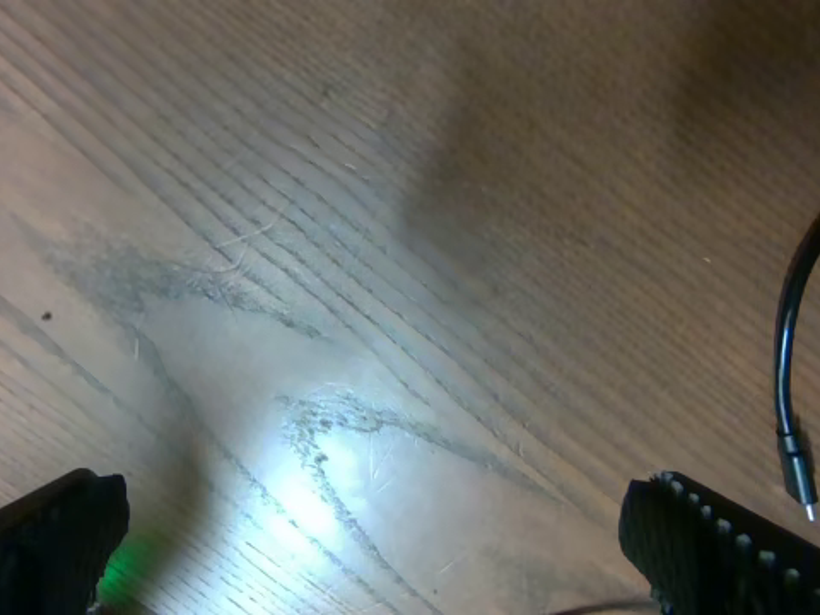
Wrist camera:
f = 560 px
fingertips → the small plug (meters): 0.175
